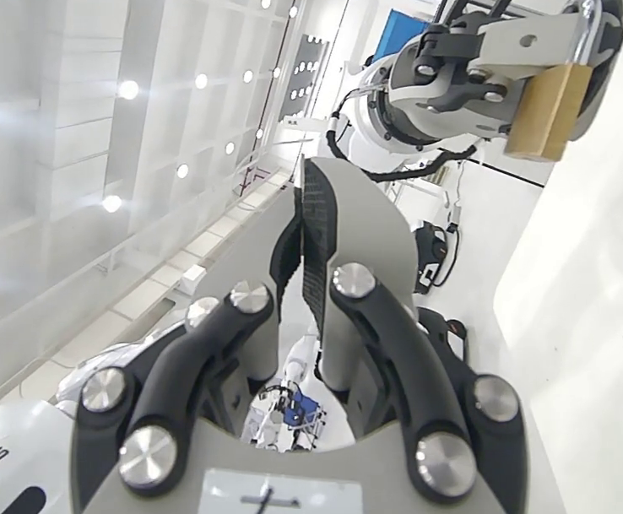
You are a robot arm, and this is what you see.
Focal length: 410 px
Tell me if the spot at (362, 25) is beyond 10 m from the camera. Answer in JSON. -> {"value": false}
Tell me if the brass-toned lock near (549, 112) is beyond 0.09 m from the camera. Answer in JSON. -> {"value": true}
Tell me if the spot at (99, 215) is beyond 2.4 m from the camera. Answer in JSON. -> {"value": true}
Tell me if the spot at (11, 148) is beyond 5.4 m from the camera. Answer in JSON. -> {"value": false}
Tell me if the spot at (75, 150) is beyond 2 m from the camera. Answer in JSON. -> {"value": true}
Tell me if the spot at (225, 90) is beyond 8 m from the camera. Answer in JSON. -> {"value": false}
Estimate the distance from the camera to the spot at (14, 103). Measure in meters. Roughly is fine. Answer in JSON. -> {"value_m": 3.1}
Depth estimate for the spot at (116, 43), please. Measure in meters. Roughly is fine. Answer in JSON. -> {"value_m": 3.6}
